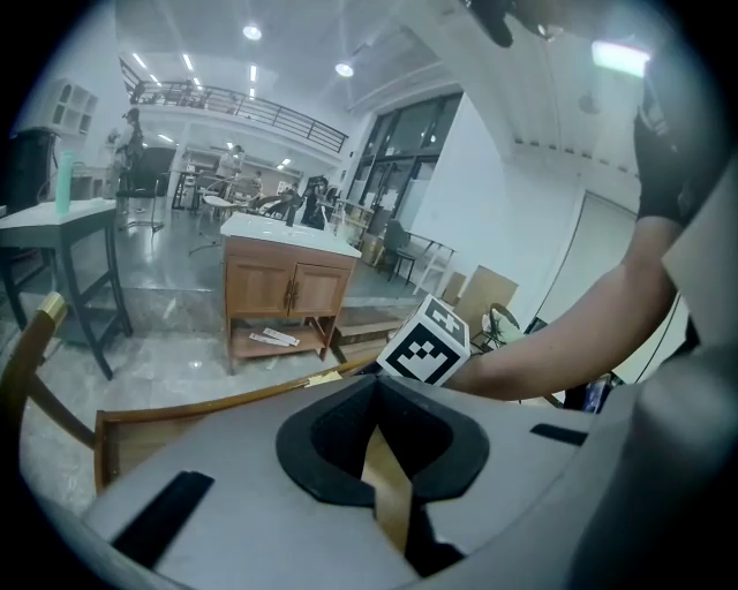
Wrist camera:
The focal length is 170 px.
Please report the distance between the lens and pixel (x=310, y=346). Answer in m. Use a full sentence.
Relative to the camera, pixel (x=310, y=346) sits at a depth of 1.01 m.
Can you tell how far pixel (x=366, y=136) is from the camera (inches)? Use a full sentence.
Looking through the camera, pixel (x=366, y=136) is about 171 in away.
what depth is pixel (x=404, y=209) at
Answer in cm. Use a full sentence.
Along the camera's viewing axis, pixel (x=404, y=209) is 361 cm out.
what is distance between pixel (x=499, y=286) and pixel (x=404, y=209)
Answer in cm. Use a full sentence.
In the real scene, pixel (x=499, y=286) and pixel (x=404, y=209) are separated by 260 cm, point to point.
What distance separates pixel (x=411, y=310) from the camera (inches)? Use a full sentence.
Measured from the camera, pixel (x=411, y=310) is 76 in away.
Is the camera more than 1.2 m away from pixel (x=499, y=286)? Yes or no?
yes
